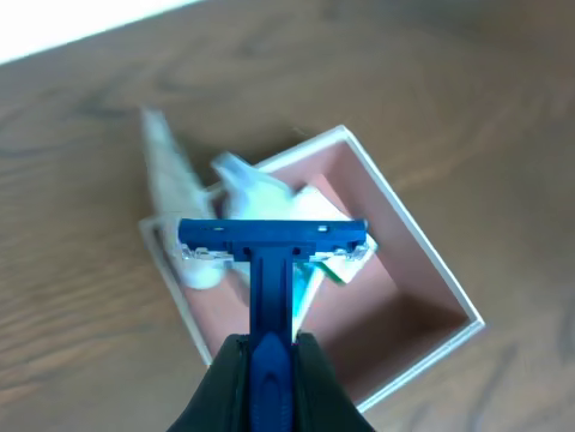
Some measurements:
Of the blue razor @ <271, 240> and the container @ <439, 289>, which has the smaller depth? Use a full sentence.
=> Between the container @ <439, 289> and the blue razor @ <271, 240>, the nearer to the camera turns out to be the blue razor.
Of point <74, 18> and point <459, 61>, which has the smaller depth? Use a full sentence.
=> Between point <459, 61> and point <74, 18>, the nearer to the camera turns out to be point <74, 18>.
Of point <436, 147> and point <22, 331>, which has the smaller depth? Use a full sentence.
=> Between point <22, 331> and point <436, 147>, the nearer to the camera turns out to be point <22, 331>.
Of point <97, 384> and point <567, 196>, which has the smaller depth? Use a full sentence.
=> Between point <567, 196> and point <97, 384>, the nearer to the camera turns out to be point <97, 384>.
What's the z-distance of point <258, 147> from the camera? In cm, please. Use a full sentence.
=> In this image, the depth of point <258, 147> is roughly 43 centimetres.
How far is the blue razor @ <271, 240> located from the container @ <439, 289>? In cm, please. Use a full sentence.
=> The actual distance between the blue razor @ <271, 240> and the container @ <439, 289> is close to 27 centimetres.
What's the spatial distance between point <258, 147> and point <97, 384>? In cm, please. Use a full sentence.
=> As the crow flies, point <258, 147> to point <97, 384> is 28 centimetres.
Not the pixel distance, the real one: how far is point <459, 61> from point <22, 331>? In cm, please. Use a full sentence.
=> Measured point to point, point <459, 61> and point <22, 331> are 58 centimetres apart.
